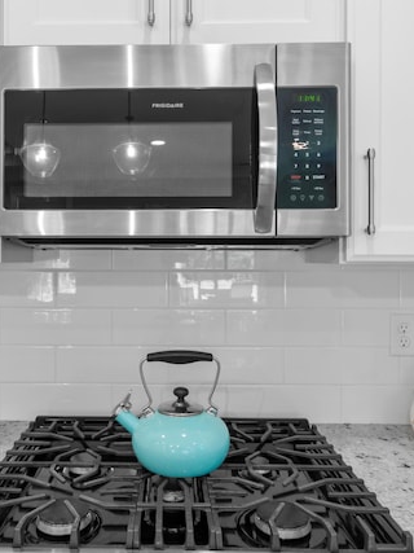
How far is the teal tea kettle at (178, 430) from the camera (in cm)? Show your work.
Opposite edges: (173, 350), (173, 478)
Real size ≈ 25.9 cm
Size in the image = 478 − 350 = 128 px
Focal length ≈ 490 px
Depth = focal length × real size / size in the image = 490 × 25.9 / 128 = 99.1 cm
